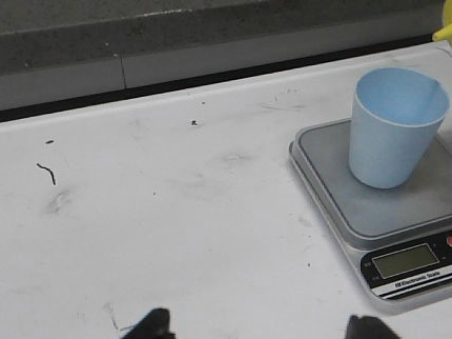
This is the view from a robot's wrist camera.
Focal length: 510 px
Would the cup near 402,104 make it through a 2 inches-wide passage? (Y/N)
N
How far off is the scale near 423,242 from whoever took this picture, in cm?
44.5 centimeters
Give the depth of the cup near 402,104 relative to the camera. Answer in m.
0.444 meters
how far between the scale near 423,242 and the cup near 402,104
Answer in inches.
4.7 inches
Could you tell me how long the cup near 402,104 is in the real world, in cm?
10.0 centimeters
